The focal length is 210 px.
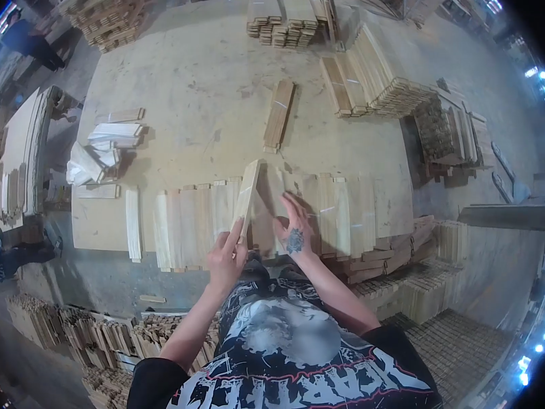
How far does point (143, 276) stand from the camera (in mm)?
1301

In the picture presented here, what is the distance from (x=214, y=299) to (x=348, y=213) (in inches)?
16.81

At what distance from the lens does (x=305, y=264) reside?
1.522 feet

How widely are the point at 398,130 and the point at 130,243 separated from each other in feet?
3.186

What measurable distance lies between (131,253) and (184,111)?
0.473 m

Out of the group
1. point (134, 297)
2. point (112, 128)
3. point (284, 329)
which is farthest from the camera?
point (134, 297)

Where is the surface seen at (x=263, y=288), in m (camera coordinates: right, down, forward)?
(-0.022, 0.231, 0.543)

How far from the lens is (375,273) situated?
1.098 metres

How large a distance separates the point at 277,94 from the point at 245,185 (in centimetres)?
30.5

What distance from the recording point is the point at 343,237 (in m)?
0.581

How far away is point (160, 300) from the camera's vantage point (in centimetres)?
131.5

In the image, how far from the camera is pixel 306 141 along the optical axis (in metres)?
0.595

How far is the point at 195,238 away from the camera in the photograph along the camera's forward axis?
21.56 inches

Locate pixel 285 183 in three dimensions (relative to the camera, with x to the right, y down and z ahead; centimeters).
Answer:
(3.5, -5.8, 57.8)

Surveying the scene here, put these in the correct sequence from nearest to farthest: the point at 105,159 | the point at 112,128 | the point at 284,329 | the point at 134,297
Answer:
the point at 284,329, the point at 105,159, the point at 112,128, the point at 134,297

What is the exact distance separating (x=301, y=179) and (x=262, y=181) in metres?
0.110

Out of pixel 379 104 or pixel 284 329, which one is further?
pixel 379 104

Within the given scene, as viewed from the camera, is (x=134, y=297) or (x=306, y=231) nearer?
(x=306, y=231)

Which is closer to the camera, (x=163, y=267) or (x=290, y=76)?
(x=163, y=267)

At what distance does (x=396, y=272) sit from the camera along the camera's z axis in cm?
129.4

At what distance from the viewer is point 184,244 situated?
0.547m

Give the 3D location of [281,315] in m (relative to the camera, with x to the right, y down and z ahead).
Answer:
(0.020, 0.201, 0.343)

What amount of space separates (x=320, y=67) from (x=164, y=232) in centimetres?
73.9
